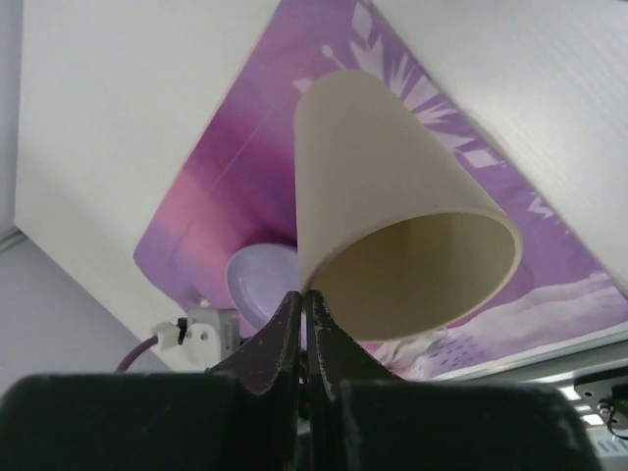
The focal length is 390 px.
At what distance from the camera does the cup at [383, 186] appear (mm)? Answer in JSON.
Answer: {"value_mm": 131}
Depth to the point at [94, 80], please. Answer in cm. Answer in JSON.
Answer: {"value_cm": 48.1}
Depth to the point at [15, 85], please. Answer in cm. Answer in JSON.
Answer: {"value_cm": 56.0}
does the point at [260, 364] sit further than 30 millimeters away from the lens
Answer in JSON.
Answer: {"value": true}
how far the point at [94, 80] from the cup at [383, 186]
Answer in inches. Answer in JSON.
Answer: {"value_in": 19.5}
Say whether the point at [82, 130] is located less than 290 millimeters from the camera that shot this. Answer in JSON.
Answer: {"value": false}
